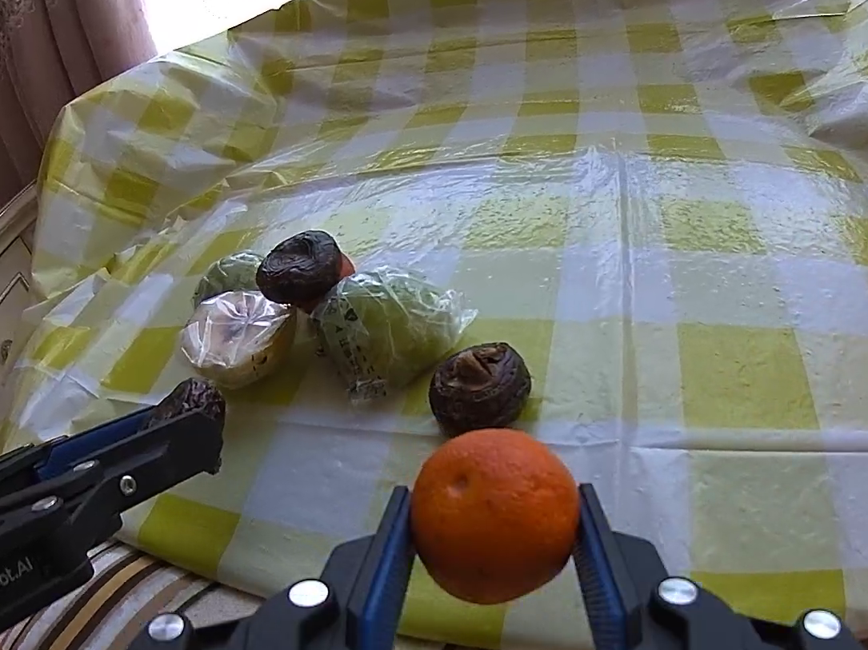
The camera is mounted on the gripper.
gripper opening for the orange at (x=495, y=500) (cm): 3.6
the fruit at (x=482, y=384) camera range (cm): 17.5
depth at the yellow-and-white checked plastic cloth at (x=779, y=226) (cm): 24.4
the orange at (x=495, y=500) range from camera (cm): 9.7
